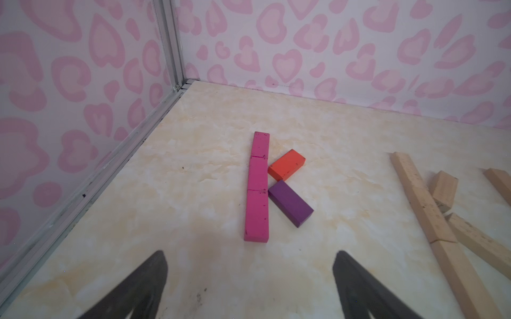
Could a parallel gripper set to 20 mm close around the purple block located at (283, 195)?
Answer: Nope.
